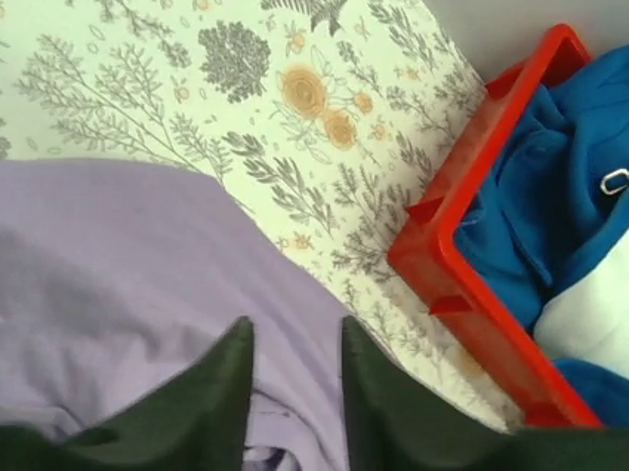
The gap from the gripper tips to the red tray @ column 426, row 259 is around 29 centimeters.
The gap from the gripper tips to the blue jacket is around 39 centimeters.
